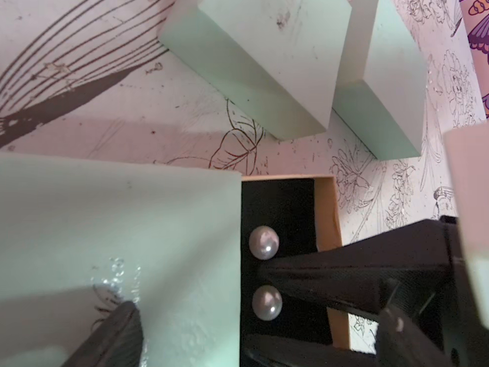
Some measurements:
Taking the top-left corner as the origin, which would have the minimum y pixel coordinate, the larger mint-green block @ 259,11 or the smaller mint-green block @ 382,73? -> the larger mint-green block
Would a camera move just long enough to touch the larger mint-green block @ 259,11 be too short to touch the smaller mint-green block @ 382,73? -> yes
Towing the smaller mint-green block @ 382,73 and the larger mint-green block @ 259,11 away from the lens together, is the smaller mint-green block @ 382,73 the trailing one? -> no
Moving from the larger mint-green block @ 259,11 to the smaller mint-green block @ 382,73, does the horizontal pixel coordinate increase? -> yes
